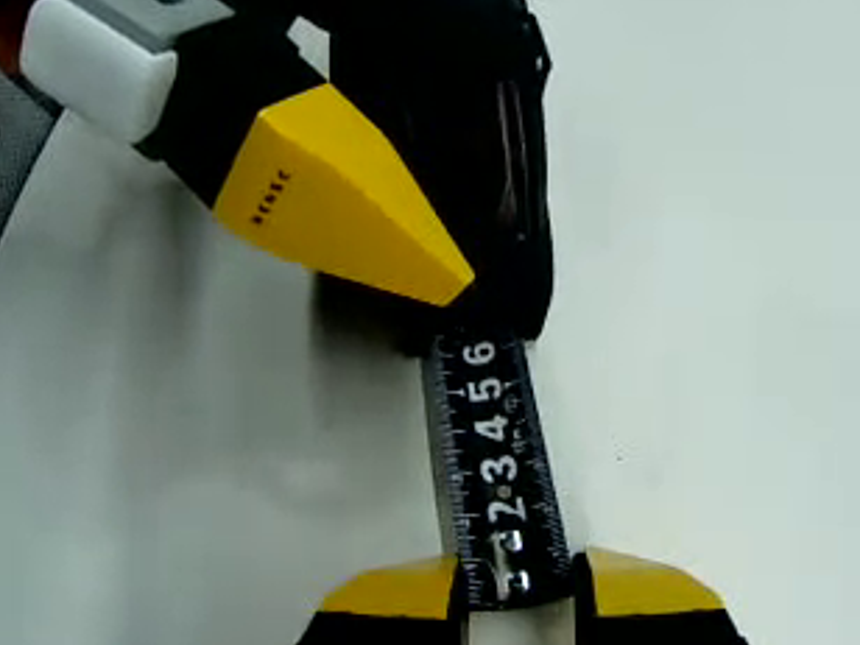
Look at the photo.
Width-wise, the tape measure comes in at 0.9 inches.
